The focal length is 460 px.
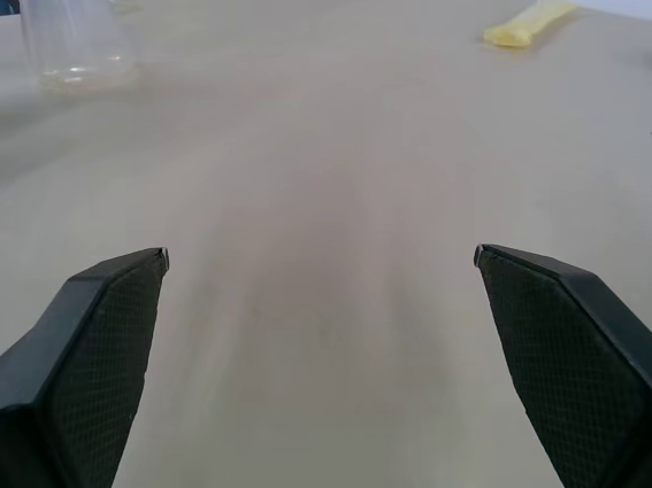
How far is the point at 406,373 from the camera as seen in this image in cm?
16.2

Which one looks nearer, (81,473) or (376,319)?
(81,473)

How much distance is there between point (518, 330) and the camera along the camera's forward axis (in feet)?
0.288

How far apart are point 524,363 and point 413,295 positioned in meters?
0.108

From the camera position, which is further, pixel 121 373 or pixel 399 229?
pixel 399 229

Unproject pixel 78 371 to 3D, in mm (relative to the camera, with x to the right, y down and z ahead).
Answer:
(-34, 18, 61)

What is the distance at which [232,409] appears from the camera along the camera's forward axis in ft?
0.478

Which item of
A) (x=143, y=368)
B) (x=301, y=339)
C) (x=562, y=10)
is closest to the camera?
(x=143, y=368)

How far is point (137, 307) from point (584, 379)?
75 millimetres

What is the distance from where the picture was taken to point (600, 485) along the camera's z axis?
0.067m

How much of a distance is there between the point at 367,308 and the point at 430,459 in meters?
0.066

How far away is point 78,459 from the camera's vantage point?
61 millimetres

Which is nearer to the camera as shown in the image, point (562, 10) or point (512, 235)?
point (512, 235)

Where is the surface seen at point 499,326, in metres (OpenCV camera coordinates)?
(0.036, 0.017, 0.096)

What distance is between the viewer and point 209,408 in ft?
0.473

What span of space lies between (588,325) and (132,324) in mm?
74

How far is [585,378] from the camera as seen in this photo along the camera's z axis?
0.226 ft

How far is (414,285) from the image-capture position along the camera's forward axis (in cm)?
19.8

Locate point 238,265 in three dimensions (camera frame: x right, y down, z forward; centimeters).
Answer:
(-3.9, 1.0, 20.3)

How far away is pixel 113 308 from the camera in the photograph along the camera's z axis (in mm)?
72

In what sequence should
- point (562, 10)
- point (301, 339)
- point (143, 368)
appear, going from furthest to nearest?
point (562, 10)
point (301, 339)
point (143, 368)

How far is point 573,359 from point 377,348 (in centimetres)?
10.3

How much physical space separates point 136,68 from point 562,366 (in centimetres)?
43.1
